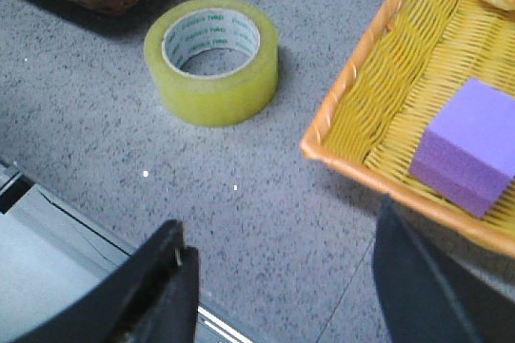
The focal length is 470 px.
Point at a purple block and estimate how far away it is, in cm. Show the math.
Position in the image: (481, 143)
Edge pixels: (441, 194), (510, 96)
Size in pixels = sqrt((510 - 441)^2 + (194 - 96)^2) = 120 px
Real size: about 8.1 cm
Distance = focal length * real size / size in pixels = 470 * 8.1 / 120 = 31.7 cm
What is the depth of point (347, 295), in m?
0.32
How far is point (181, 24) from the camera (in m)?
0.41
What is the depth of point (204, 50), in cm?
44.9
